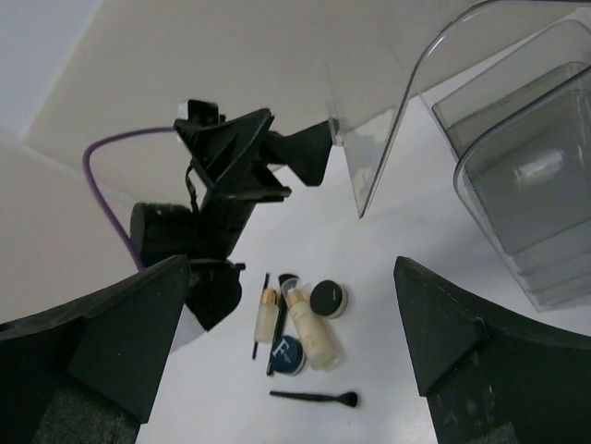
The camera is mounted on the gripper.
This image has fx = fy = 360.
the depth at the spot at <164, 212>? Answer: 37.4 centimeters
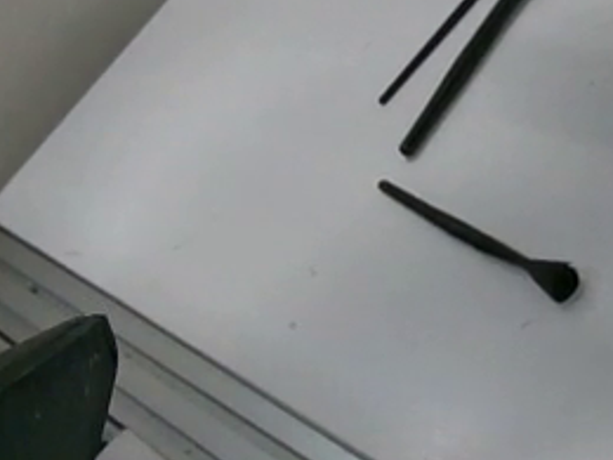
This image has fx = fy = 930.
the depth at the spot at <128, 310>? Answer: 70.2 centimeters
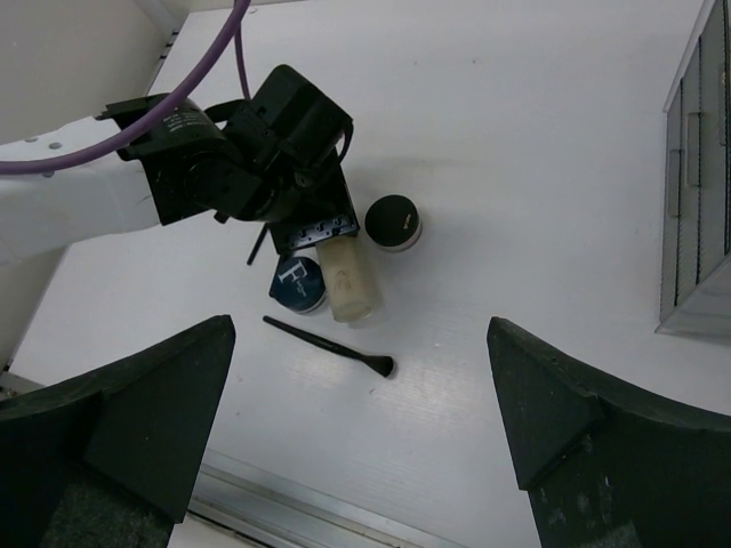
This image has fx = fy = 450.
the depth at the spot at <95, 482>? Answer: 7.8 centimeters
